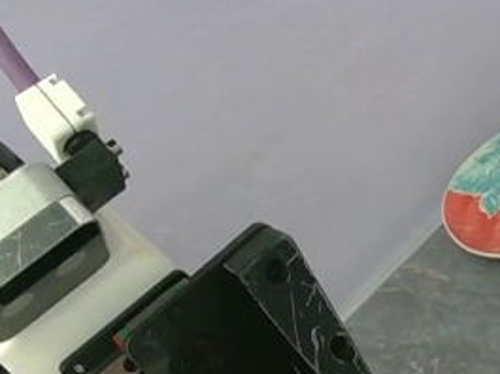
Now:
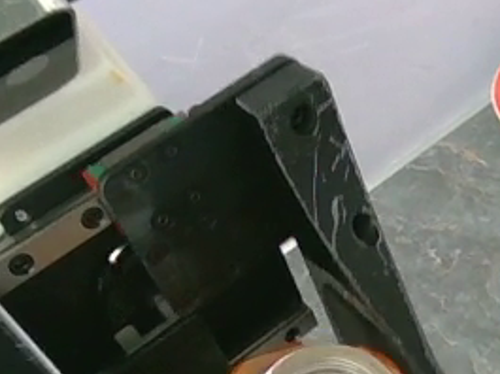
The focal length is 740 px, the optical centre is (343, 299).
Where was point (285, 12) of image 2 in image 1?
[255, 176]
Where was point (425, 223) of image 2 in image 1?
[403, 339]
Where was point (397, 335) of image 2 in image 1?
moved
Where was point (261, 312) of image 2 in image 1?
out of view
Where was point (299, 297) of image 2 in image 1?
out of view
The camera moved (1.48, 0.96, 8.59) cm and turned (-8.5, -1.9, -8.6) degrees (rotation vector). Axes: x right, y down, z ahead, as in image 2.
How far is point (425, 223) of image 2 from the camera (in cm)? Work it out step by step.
Match in image 1: (403, 339)
Lens distortion: small
Corrected for the turn = (403, 339) rotated by (8.5, 1.9, 8.6) degrees = (429, 240)
Shift in y = 240 − 223 = 17 px
Pixels from centre = 240 − 299 = -59 px
Depth = (focal length × move down − pixels from centre × move ahead) ÷ shift = (740 × 0.96 − (-59) × 8.59) ÷ 17 = (710.4 − (-506.81)) ÷ 17 = 1217.21 ÷ 17 = 71.6 cm
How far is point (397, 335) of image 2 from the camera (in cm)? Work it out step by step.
Match in image 1: it moved, so can't triangulate
Estimated depth ≈ 19.6 cm
